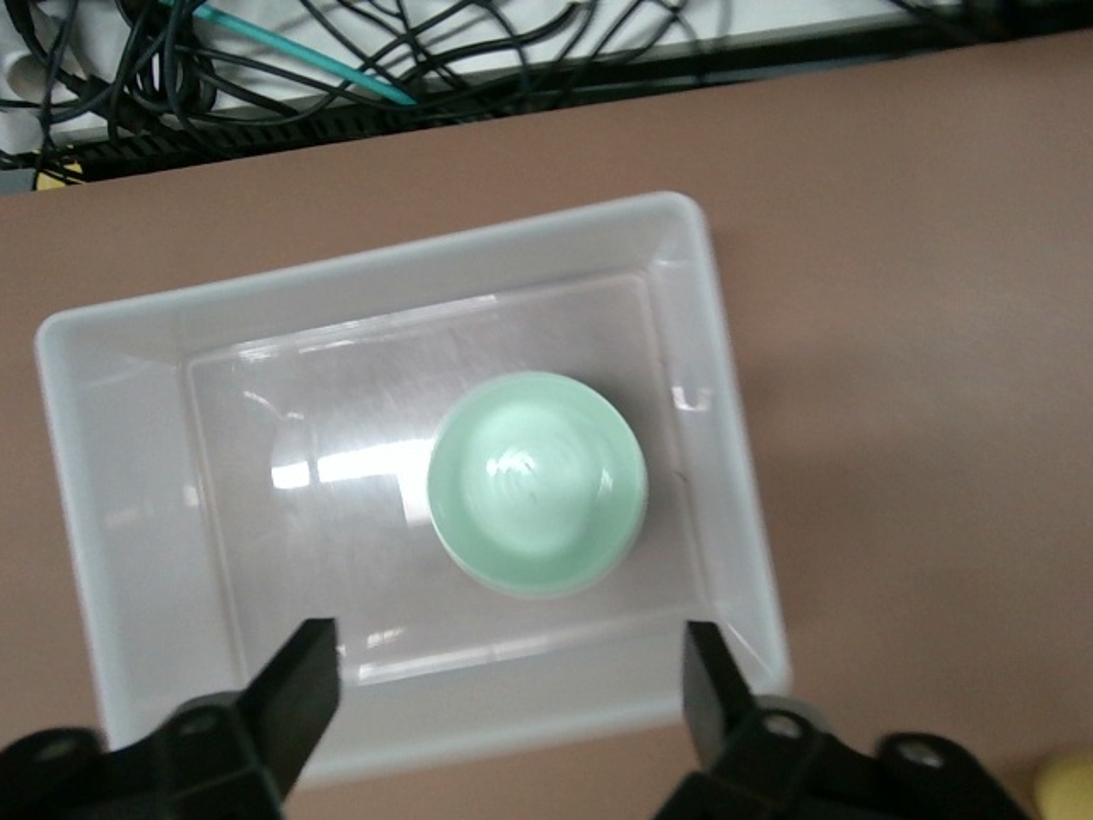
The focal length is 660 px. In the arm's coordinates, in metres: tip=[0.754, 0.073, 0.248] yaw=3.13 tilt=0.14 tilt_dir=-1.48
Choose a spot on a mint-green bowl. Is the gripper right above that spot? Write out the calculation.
Mint-green bowl: pixel (537, 468)
Where the gripper would land: (542, 540)
Error right in the image ≈ -0.003 m
Error up in the image ≈ 0.044 m
Image right, in the arm's axes = (cos(yaw), sin(yaw)) = (cos(3.13), sin(3.13)) = (-1.000, 0.012)
Image up, in the arm's axes = (-sin(yaw), cos(yaw)) = (-0.012, -1.000)
Move = error right × image right + error up × image up = -0.003 × (-1.000, 0.012) + 0.044 × (-0.012, -1.000) = (0.002, -0.044) m
New position = tip + move = (0.754, 0.073) + (0.002, -0.044) = (0.756, 0.029) m
Length of the move = √(0.002² + (-0.044)²) = 0.044 m
Lined up (within 0.02 m)? 0.044 ≥ 0.02, so no
